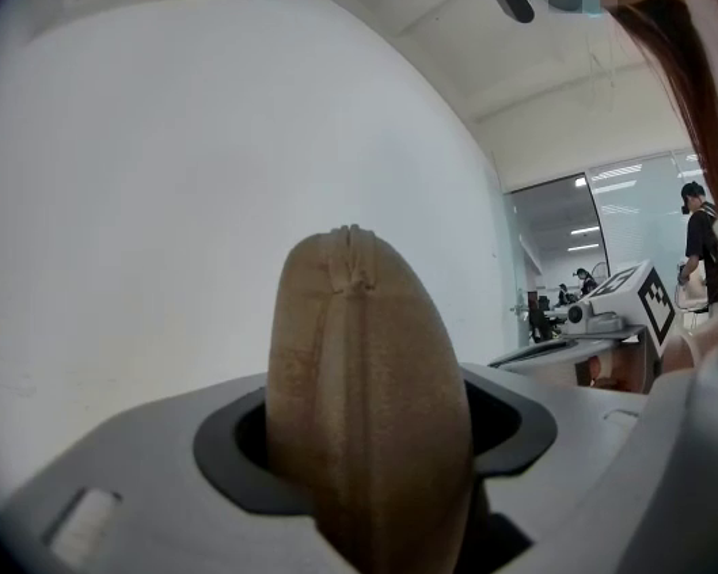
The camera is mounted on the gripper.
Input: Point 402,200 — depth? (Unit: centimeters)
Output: 67.2 cm.
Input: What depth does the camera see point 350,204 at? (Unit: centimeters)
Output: 52.8 cm.
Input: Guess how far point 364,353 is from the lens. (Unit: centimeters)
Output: 6.3 cm.
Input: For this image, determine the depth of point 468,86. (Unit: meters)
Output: 1.366 m.
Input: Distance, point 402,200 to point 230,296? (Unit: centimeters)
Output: 60.2 cm.
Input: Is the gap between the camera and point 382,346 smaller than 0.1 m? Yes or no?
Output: Yes.
